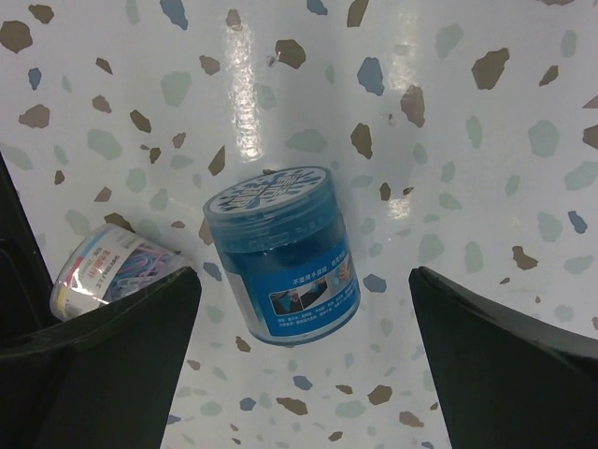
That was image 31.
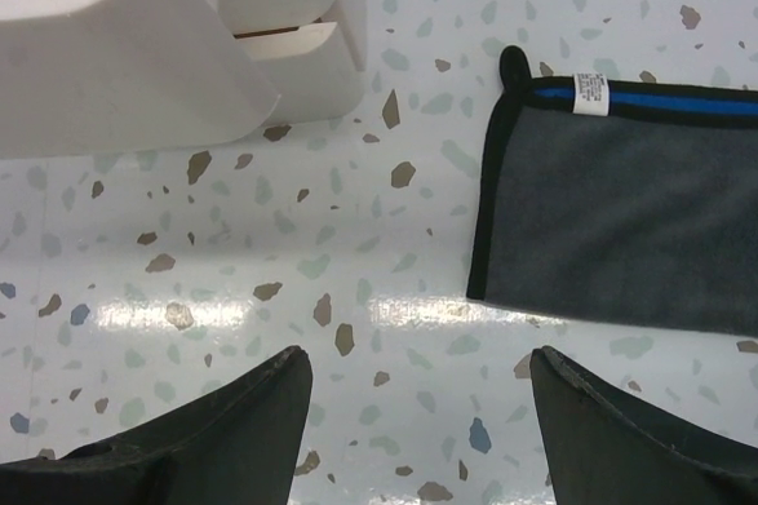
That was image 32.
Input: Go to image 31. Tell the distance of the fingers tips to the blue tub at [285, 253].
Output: 13 mm
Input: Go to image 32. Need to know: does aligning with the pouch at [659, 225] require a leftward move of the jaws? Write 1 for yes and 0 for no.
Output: 0
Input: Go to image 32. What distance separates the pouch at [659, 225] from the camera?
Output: 307 mm
